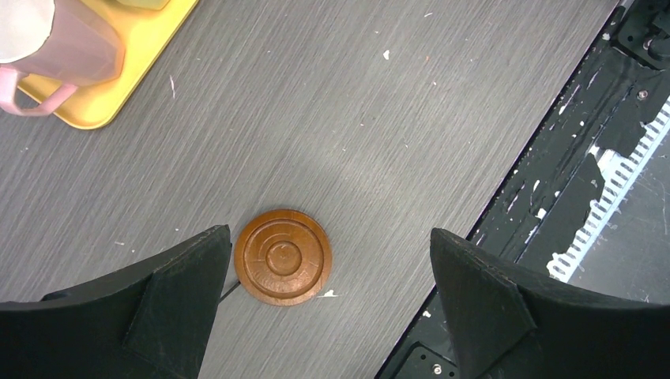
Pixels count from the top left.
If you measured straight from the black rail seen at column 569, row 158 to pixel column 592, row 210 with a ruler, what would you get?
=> 6.8 cm
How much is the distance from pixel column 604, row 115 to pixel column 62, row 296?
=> 50.3 cm
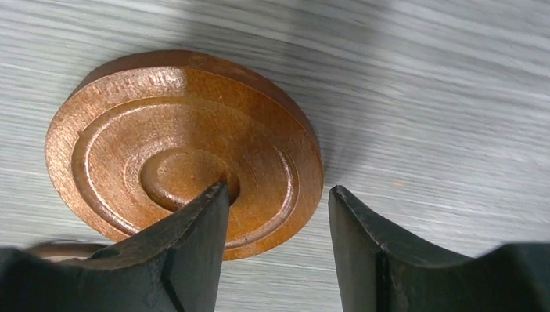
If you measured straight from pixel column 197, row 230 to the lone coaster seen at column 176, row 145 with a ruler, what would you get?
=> 4.5 cm
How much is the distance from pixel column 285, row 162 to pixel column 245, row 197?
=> 2.6 cm
